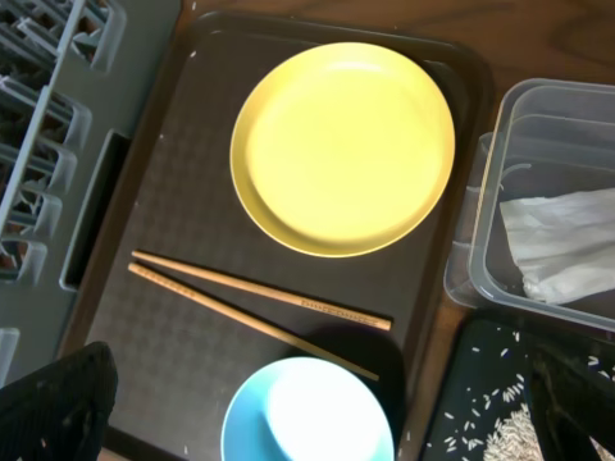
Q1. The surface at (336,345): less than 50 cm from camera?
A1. yes

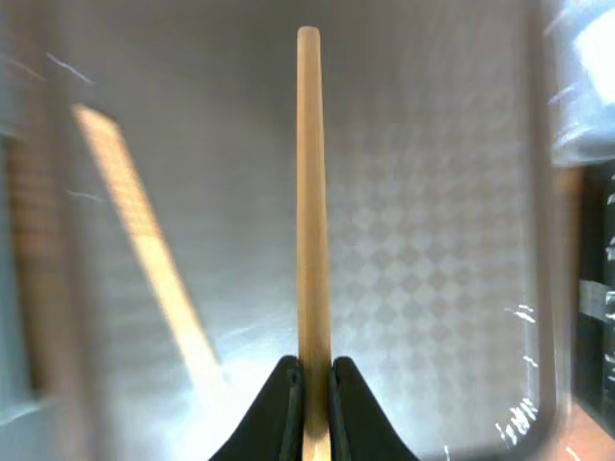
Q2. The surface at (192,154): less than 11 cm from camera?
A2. no

